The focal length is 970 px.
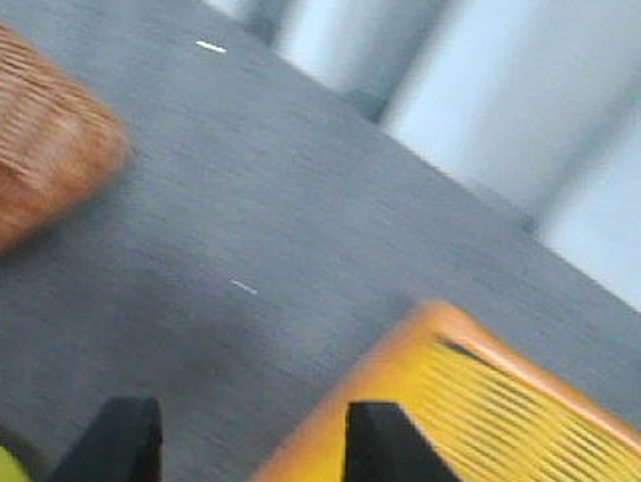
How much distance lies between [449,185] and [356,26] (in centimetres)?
12.9

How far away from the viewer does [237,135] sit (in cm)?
64.4

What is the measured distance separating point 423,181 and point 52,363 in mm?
289

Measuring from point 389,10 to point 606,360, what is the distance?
10.48 inches

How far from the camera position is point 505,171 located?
681 mm

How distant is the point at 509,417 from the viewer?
50.4cm

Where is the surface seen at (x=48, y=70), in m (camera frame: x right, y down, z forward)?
(-0.147, -0.093, 0.521)

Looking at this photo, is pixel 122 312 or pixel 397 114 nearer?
pixel 122 312

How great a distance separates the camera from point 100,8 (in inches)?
26.51

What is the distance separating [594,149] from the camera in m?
0.63

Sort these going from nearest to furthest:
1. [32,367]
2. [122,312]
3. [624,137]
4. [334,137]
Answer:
[32,367], [122,312], [624,137], [334,137]

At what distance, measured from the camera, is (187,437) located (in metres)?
0.50

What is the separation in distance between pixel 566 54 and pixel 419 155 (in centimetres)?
12.9

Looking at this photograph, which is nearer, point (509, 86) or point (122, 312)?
point (122, 312)

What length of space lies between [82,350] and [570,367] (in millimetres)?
289

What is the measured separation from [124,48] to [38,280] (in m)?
0.21

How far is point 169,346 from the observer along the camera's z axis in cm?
52.7

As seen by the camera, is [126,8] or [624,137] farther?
[126,8]

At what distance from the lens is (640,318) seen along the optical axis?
638 mm

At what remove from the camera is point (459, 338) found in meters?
0.50

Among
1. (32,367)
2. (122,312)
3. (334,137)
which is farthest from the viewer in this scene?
(334,137)

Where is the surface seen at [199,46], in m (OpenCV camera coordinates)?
(-0.086, -0.138, 0.690)

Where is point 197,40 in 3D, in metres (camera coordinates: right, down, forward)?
(-0.088, -0.143, 0.692)
